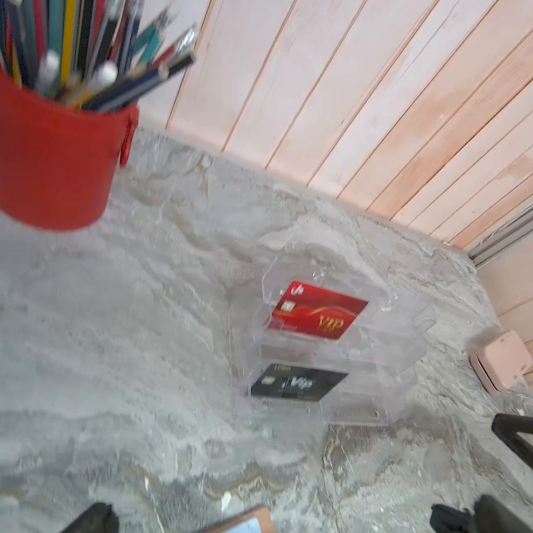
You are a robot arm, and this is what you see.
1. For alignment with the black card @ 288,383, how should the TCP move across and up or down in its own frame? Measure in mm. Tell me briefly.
It's 4 mm to the left and 114 mm down.
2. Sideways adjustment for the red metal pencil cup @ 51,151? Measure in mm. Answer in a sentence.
The TCP must translate sideways to align with the red metal pencil cup @ 51,151, by 158 mm to the left.
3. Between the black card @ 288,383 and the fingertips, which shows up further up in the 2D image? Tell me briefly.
In the 2D image, the black card @ 288,383 appears further up.
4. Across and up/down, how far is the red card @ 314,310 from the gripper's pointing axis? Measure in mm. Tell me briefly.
Move 19 mm to the right and 57 mm down.
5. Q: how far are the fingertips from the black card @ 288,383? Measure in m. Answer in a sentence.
The separation between the fingertips and the black card @ 288,383 measures 0.230 m.
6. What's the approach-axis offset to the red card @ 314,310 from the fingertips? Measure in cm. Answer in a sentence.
Moving straight along its axis, the tool tip reaches the level of the red card @ 314,310 after 22.0 cm.
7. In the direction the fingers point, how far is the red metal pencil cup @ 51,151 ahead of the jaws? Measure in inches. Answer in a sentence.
The gripper's remaining advance to be level with the red metal pencil cup @ 51,151 is 7.6 in.
